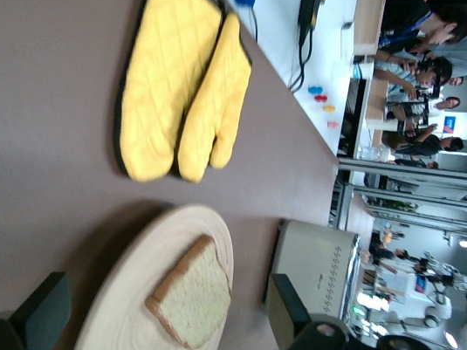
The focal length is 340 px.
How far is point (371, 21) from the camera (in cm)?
152.8
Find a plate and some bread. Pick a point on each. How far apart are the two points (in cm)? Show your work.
Plate: pixel (122, 336), depth ≈ 36.4 cm
Bread: pixel (190, 301), depth ≈ 42.1 cm
Difference across the image ≈ 7.5 cm
Depth difference = 42.1 − 36.4 = 5.7 cm
Distance = √(difference across the image² + depth difference²) = √(7.5² + 5.7²) = 9.4 cm
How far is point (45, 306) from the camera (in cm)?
12.8
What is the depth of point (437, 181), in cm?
120.0
